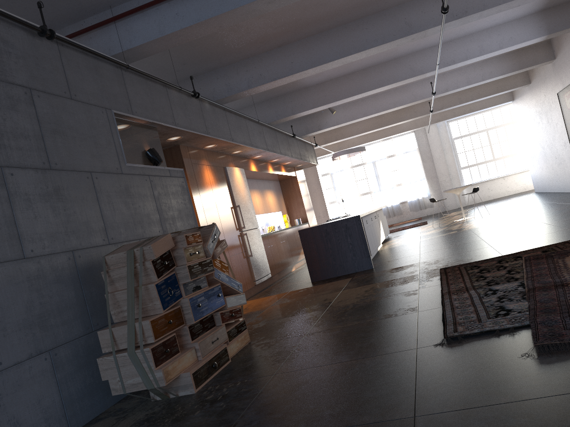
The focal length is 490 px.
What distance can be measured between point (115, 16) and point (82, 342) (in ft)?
11.8

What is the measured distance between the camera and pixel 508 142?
2093cm

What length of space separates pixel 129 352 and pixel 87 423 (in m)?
0.68

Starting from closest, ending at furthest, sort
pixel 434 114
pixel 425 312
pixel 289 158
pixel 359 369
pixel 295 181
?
pixel 359 369, pixel 425 312, pixel 289 158, pixel 295 181, pixel 434 114

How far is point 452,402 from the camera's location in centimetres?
251

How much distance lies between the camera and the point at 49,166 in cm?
408

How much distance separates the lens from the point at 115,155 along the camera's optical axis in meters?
5.02

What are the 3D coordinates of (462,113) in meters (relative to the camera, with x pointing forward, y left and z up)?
(18.42, -5.86, 4.14)

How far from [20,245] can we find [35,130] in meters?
1.02

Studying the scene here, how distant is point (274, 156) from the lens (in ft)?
37.1

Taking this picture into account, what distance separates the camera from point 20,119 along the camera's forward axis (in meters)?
3.90

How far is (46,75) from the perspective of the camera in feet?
14.2

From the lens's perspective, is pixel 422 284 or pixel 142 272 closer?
pixel 142 272

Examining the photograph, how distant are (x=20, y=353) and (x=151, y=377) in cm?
89

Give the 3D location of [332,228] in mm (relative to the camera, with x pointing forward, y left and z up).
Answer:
(8667, -468, -70)

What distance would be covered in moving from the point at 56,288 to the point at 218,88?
212 inches

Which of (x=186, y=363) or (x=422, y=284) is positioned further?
(x=422, y=284)

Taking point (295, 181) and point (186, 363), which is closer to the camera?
point (186, 363)

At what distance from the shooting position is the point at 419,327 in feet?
13.3

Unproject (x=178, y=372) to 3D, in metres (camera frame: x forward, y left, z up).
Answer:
(3.83, 0.99, -1.16)

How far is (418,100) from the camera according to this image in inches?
522

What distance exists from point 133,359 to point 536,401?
273 cm

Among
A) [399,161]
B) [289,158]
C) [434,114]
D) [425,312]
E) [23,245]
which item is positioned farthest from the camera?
[399,161]
